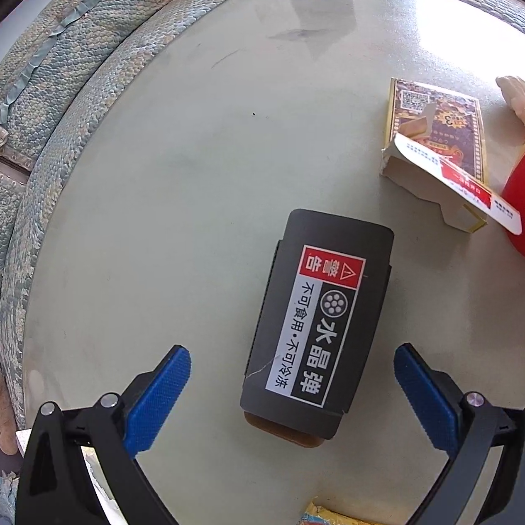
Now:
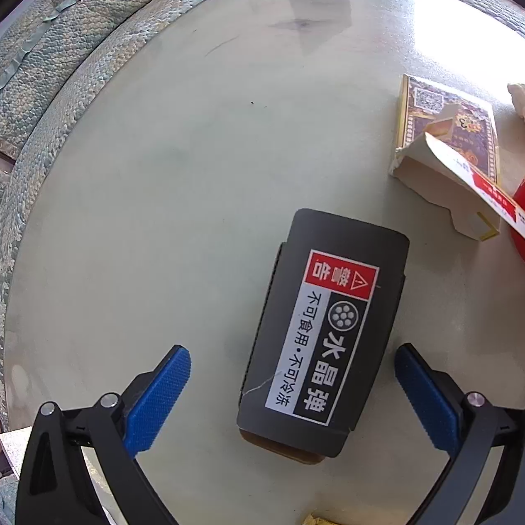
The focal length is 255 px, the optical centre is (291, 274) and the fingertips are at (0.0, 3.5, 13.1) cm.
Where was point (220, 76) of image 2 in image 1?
[225, 88]
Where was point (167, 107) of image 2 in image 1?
[178, 119]
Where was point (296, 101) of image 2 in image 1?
[295, 111]
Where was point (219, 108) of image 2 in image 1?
[225, 119]
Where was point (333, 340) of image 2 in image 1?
[325, 326]
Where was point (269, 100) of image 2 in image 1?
[270, 110]
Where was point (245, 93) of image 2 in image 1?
[248, 103]
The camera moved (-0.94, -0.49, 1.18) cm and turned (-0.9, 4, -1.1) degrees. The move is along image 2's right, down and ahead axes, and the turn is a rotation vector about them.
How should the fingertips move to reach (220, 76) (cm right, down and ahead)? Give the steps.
Match in image 1: (225, 88)
Lens distortion: too large to triangulate
Depth ≈ 15.3 cm
Right of the camera ≈ -5.6 cm
Down from the camera ≈ -15.8 cm
From the fingertips = (right, down, depth) − fingertips = (-5.6, -15.8, 15.3) − (0.0, 3.5, 13.1) = (-5.6, -19.3, 2.2) cm
Between the fingers? no
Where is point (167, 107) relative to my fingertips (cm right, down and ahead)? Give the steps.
Match in image 1: (178, 119)
Lens distortion: too large to triangulate
Depth ≈ 16.1 cm
Right of the camera ≈ -10.3 cm
Down from the camera ≈ -14.0 cm
From the fingertips = (right, down, depth) − fingertips = (-10.3, -14.0, 16.1) − (0.0, 3.5, 13.1) = (-10.3, -17.5, 3.0) cm
Between the fingers? no
